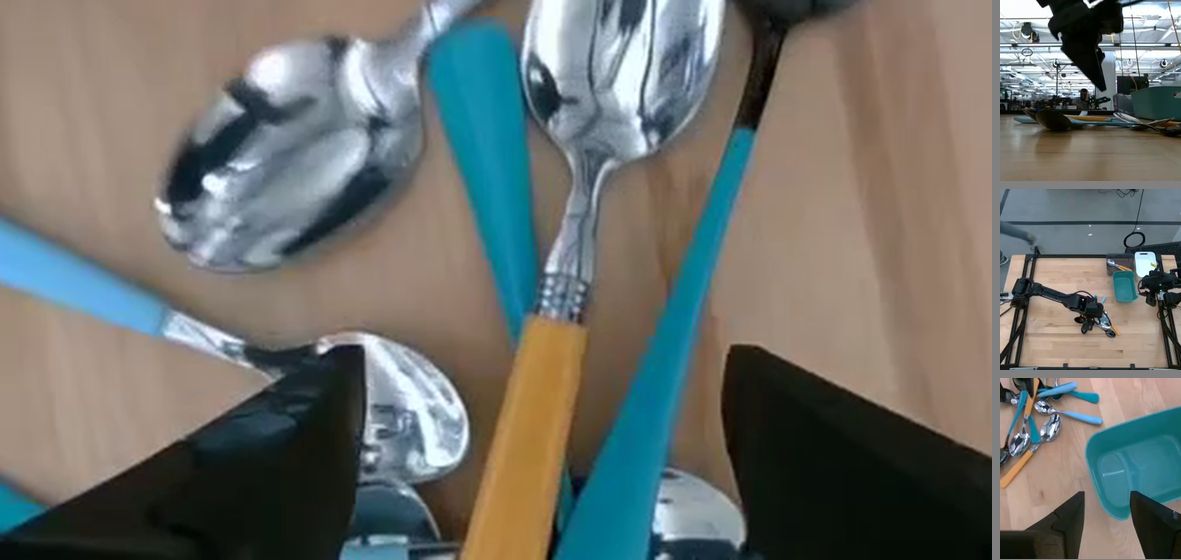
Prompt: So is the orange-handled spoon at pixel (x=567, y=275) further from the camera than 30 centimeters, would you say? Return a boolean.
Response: false

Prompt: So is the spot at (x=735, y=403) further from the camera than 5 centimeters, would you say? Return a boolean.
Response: true

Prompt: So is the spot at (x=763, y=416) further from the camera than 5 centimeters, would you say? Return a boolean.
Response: true

